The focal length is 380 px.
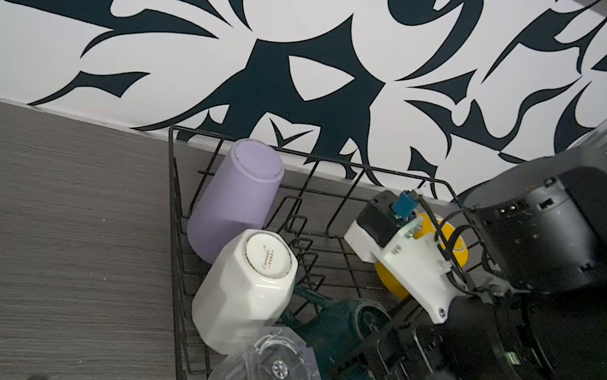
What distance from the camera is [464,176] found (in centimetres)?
88.0

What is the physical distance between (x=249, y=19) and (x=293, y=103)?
156 millimetres

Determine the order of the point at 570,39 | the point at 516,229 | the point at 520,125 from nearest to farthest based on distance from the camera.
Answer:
the point at 516,229 < the point at 570,39 < the point at 520,125

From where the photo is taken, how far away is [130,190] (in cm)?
46.2

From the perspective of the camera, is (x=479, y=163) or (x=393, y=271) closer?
(x=393, y=271)

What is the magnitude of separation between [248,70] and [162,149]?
169 millimetres

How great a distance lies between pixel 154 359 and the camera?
1.160 feet

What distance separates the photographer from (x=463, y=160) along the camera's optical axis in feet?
2.750

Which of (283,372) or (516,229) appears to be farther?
(283,372)

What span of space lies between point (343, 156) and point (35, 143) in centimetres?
51.9

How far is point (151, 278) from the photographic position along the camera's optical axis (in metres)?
0.403

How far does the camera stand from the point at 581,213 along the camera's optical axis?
226 millimetres

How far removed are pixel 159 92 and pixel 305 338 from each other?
380 mm

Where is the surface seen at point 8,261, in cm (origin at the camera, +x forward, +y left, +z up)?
(32.8, 29.3, -6.7)

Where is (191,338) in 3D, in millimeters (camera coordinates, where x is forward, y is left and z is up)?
(382, 119, -145)

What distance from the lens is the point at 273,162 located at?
0.391m

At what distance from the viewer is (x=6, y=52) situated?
423 mm

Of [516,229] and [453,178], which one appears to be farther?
[453,178]

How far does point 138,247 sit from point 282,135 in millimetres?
330

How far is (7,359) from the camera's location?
0.924 feet

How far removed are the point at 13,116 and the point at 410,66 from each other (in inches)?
23.17

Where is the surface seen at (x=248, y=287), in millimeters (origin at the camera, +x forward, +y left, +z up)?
(316, 48, -76)

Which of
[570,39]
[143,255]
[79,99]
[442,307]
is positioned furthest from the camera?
[570,39]
